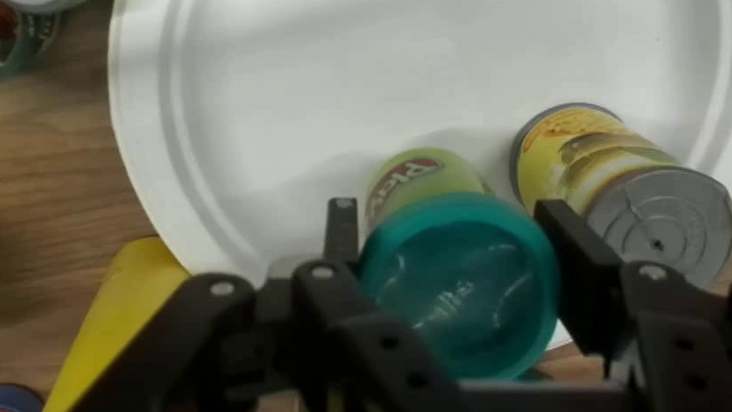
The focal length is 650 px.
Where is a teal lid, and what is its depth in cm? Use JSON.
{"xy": [458, 268], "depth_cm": 15.0}
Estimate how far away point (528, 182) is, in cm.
21.7
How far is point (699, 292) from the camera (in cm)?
12.3
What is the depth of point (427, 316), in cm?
15.1
